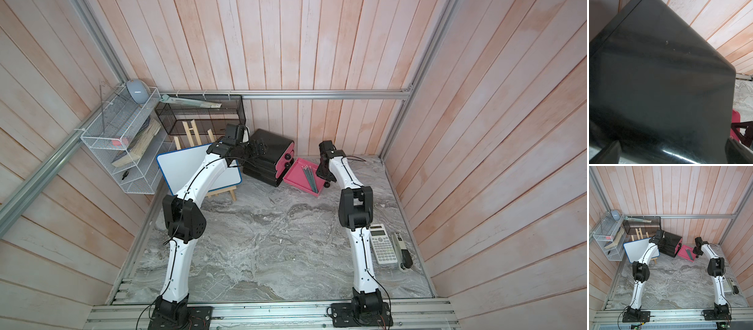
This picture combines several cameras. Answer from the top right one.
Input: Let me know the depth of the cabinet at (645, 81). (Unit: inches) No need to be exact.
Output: 5 inches
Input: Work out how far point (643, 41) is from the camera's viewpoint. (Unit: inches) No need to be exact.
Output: 5 inches
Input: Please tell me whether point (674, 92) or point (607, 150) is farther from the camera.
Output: point (674, 92)
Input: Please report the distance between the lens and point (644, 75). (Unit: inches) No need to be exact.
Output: 5 inches
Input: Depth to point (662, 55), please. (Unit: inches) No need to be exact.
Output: 6 inches
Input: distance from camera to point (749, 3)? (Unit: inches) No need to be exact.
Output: 9 inches
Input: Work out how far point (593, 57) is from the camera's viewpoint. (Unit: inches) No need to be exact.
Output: 4 inches
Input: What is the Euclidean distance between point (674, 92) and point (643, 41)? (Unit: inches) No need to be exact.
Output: 3 inches
